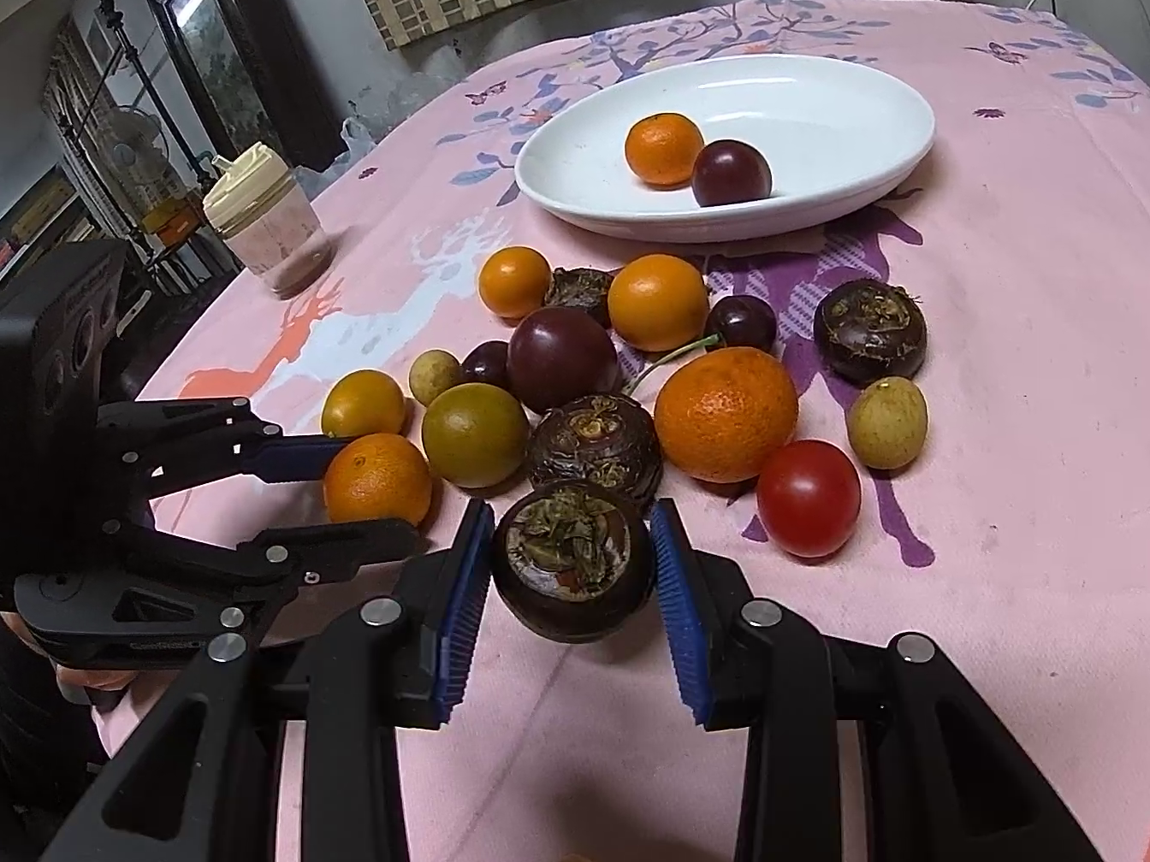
Question: The red tomato at [809, 483] sits toward which compass direction, east or west, if this photo was taken with the camera level and looking south?
Answer: west

Question: If this image were projected onto a see-through screen, is the red tomato at [809, 483] on the left or right for viewers behind the screen?
Answer: left

